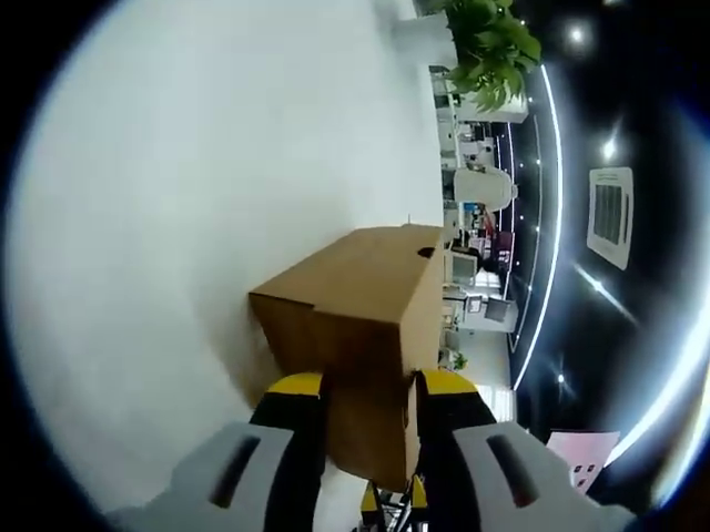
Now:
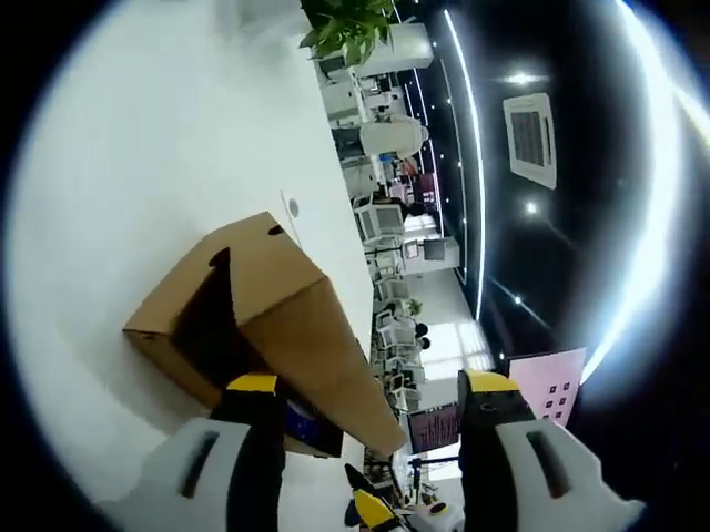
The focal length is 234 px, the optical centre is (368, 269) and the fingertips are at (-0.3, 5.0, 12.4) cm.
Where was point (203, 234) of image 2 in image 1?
[348, 229]
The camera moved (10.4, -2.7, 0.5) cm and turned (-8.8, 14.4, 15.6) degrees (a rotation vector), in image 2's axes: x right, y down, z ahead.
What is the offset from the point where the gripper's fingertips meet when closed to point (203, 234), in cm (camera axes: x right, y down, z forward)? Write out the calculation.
Same point in image 1: (348, 229)
Lens distortion: too large to triangulate
Depth by eye ≈ 21.5 cm
Right of the camera ≈ -18.6 cm
Down from the camera ≈ -4.0 cm
Offset = (right, down, depth) - fingertips = (-18.6, -4.0, 21.5) - (-0.3, 5.0, 12.4) = (-18.3, -9.0, 9.1) cm
Would the fingertips close on that exact spot? no
